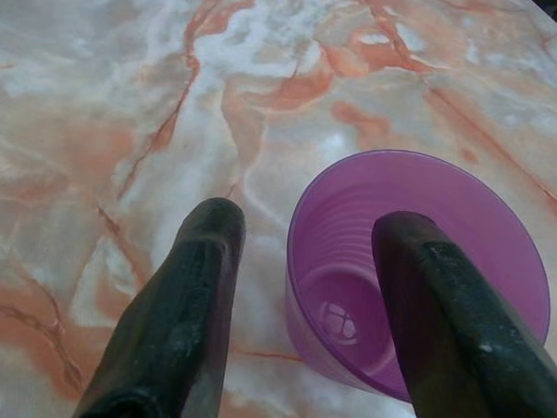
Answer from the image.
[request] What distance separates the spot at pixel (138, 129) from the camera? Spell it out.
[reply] Twenty-two centimetres.
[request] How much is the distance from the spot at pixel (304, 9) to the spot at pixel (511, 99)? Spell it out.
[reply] Eighteen centimetres.
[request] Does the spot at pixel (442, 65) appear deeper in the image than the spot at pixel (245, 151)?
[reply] Yes.
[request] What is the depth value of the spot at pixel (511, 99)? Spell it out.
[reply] Twenty-eight centimetres.
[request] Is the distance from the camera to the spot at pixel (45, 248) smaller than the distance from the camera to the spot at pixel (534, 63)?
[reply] Yes.
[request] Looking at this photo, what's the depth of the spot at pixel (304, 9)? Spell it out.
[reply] Thirty centimetres.
